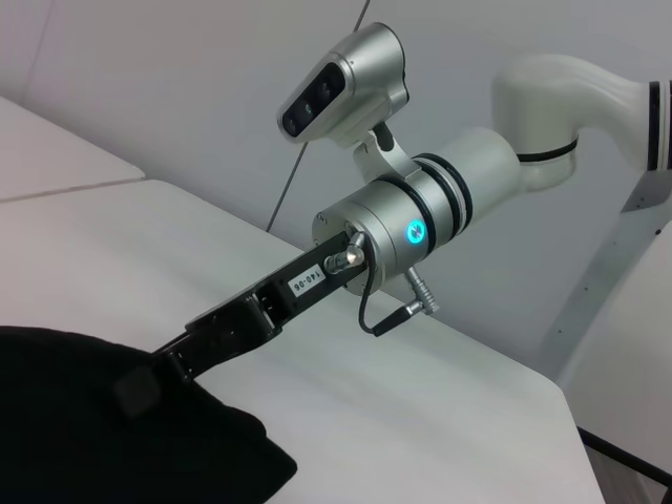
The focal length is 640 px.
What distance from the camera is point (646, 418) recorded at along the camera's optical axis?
6.885 feet

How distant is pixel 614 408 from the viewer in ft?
6.90

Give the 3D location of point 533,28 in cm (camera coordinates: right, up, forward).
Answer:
(23.4, 25.9, 73.9)

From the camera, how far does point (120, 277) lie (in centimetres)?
52.4

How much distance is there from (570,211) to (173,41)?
531 millimetres

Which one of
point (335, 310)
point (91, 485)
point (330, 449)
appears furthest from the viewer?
point (335, 310)

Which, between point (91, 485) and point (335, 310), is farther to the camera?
point (335, 310)

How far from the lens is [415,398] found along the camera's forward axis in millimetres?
560

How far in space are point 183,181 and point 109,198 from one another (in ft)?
0.56

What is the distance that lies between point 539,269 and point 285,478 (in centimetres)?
52.7

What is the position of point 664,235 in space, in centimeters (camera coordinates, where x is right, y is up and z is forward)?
(99.8, 5.8, 192.6)

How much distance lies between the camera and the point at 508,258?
79.6cm

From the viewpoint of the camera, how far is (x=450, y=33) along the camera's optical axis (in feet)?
2.47

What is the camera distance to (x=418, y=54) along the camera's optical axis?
0.76 meters

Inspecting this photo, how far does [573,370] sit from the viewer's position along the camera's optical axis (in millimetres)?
2082

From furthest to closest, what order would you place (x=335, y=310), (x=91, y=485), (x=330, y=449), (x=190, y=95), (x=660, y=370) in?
(x=660, y=370) > (x=190, y=95) > (x=335, y=310) > (x=330, y=449) > (x=91, y=485)

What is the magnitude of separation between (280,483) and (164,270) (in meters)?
0.27

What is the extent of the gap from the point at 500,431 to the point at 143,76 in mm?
601

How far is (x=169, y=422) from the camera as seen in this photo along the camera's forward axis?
362 millimetres

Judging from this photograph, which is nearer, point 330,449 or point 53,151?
point 330,449

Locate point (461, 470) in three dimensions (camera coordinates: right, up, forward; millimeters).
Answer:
(98, -160, 478)

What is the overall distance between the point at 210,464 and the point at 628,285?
1.90 metres

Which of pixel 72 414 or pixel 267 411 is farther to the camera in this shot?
pixel 267 411
